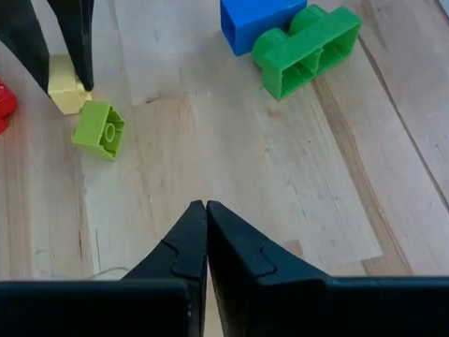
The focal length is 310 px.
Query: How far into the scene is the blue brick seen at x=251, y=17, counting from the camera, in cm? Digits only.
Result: 20.8
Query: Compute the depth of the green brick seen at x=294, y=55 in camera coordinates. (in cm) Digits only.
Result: 19.1
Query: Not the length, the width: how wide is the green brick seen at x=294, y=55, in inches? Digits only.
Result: 1.7
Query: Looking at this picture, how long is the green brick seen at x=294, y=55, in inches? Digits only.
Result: 2.6
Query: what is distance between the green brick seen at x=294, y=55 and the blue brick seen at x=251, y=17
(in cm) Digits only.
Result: 4.3
